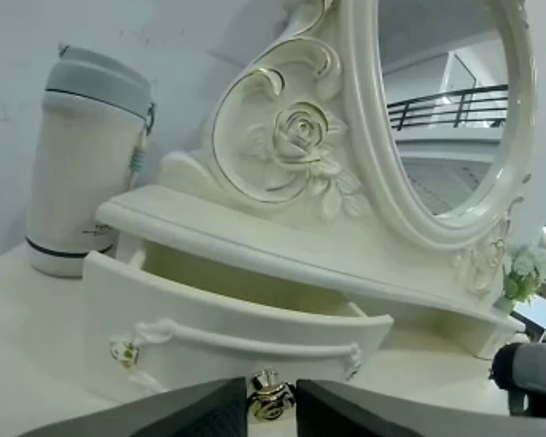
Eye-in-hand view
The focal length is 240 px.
<question>Depth estimate for the knob at column 271, row 397, please. Answer in a sentence.</question>
<answer>The depth of the knob at column 271, row 397 is 8.8 centimeters.</answer>
<question>Depth estimate for point column 409, row 107, please. Answer in a sentence.</question>
<answer>The depth of point column 409, row 107 is 417.3 centimeters.</answer>
<question>Depth estimate for point column 306, row 110, please. Answer in a sentence.</question>
<answer>The depth of point column 306, row 110 is 23.9 centimeters.</answer>
<question>Depth estimate for point column 462, row 284, please. Answer in a sentence.</question>
<answer>The depth of point column 462, row 284 is 41.1 centimeters.</answer>
<question>Depth estimate for point column 134, row 145, please. Answer in a sentence.</question>
<answer>The depth of point column 134, row 145 is 20.1 centimeters.</answer>
<question>Depth estimate for point column 129, row 153, please. Answer in a sentence.</question>
<answer>The depth of point column 129, row 153 is 19.7 centimeters.</answer>
